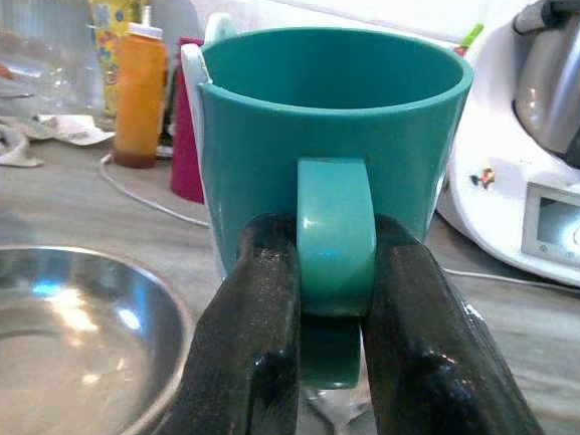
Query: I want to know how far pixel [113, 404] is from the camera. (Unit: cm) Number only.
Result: 18.1
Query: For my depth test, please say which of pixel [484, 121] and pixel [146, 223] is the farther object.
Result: pixel [484, 121]
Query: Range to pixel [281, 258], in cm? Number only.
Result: 7.2
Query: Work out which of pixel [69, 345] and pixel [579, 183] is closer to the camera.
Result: pixel [69, 345]
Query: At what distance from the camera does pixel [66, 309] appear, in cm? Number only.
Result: 22.5
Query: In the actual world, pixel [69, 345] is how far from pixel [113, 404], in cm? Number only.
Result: 4.8
